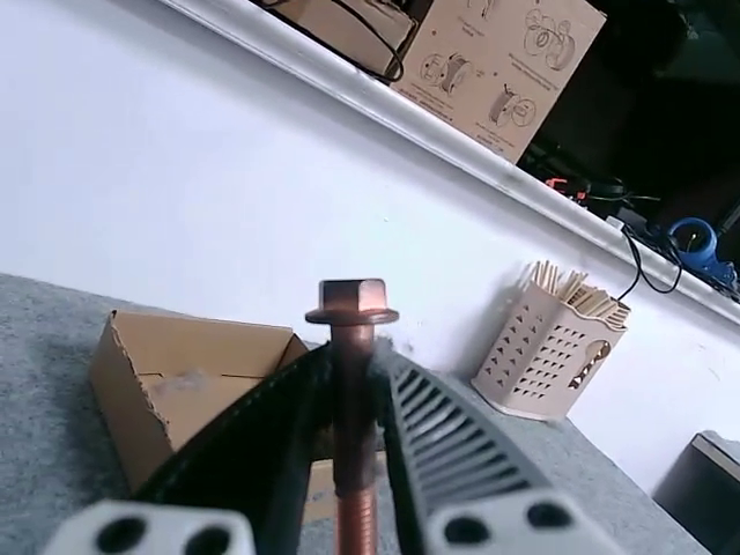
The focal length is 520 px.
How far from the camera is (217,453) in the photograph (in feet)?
0.30

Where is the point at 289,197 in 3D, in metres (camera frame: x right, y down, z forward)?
(-0.075, -0.074, 0.490)

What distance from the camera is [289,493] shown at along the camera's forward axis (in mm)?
88

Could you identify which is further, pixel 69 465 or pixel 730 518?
pixel 730 518

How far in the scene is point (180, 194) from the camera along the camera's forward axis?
0.45 meters

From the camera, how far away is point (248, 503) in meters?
0.08

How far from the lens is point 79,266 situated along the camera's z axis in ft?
1.44

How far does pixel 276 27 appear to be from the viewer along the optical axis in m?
0.39

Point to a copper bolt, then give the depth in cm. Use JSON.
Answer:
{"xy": [350, 399], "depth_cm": 11.7}

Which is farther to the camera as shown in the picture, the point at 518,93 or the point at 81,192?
the point at 518,93

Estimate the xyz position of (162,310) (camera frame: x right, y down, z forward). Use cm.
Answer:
(-19.1, 3.2, 48.1)

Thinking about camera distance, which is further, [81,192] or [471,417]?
[81,192]

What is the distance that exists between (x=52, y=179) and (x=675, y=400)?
1057 mm

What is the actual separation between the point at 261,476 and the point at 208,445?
0.50 inches

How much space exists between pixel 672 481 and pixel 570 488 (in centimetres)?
78.2

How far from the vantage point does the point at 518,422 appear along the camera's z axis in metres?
0.65

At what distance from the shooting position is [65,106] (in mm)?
384

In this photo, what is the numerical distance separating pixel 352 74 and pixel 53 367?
306 mm
